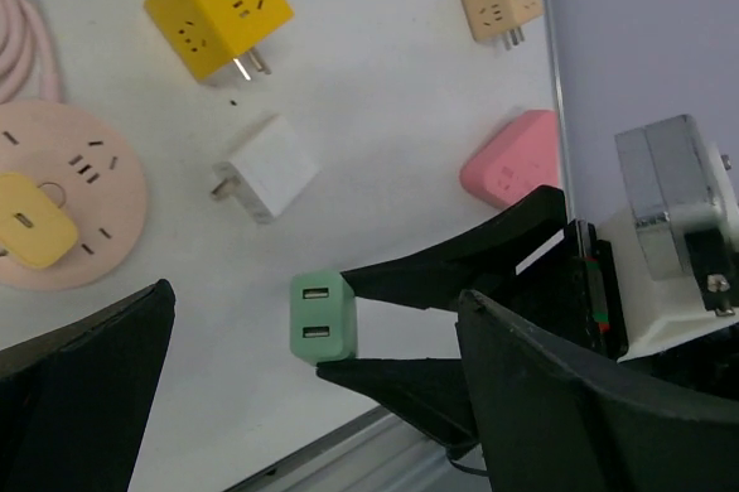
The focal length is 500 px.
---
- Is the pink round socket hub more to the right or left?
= left
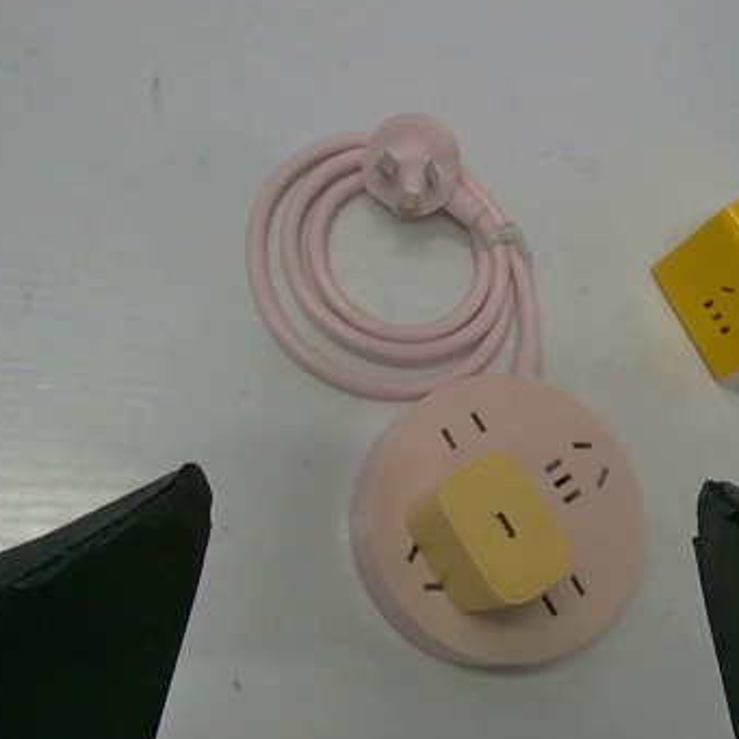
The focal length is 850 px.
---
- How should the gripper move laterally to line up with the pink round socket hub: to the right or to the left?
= right
